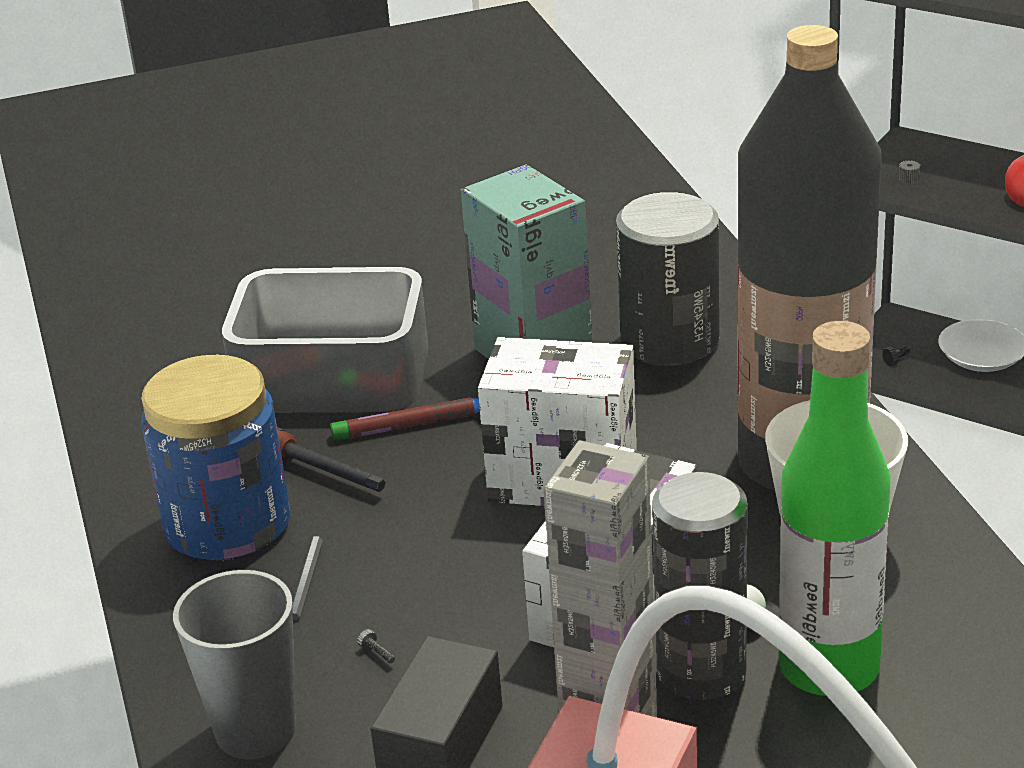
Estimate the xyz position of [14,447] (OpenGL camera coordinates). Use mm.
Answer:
(-755, -96, -2940)

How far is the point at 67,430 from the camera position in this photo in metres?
1.412

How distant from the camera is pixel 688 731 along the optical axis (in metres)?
1.019

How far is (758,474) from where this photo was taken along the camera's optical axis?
130.2cm

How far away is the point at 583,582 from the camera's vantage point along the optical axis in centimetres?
100.6

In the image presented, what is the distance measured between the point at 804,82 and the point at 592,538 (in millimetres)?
338

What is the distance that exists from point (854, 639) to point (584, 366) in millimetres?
268

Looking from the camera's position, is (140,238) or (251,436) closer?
(251,436)

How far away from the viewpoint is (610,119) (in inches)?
69.94

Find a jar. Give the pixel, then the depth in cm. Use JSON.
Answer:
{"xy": [215, 457], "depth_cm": 122.2}

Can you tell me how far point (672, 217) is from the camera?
54.84 inches

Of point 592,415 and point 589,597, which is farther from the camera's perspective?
point 592,415

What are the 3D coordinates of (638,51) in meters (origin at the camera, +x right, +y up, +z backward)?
(0.260, 0.684, -3.986)

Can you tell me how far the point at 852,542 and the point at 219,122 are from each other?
3.105 ft

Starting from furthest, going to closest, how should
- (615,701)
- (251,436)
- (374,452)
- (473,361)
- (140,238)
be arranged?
1. (140,238)
2. (473,361)
3. (374,452)
4. (251,436)
5. (615,701)

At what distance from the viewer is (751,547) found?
1.251 metres

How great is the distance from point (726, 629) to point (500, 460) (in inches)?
9.47

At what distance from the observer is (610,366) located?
1.266m

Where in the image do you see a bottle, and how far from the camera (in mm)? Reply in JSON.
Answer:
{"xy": [801, 235], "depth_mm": 1183}
